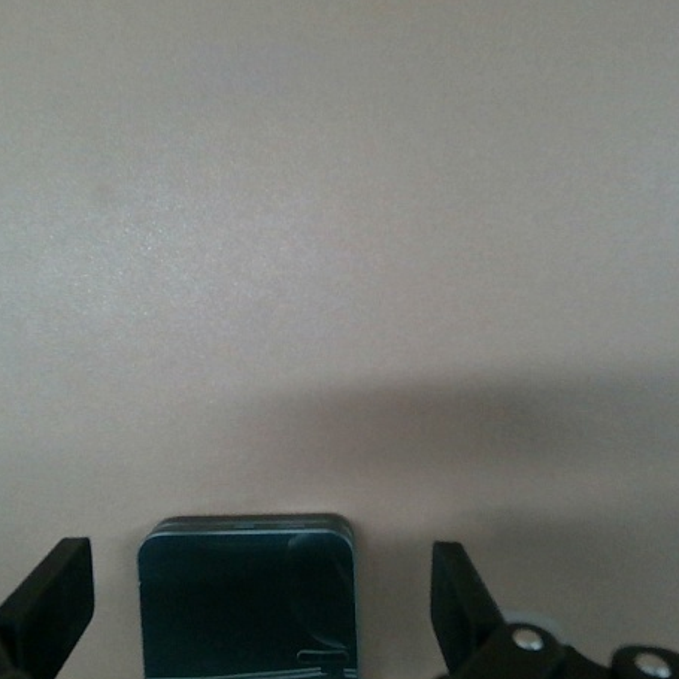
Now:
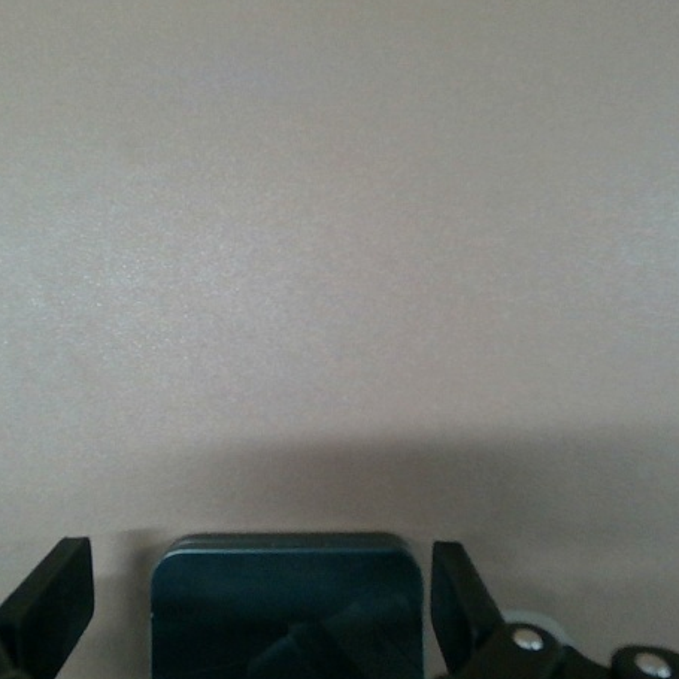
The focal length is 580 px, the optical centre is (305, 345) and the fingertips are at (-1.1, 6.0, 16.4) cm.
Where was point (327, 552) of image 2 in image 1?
[298, 533]
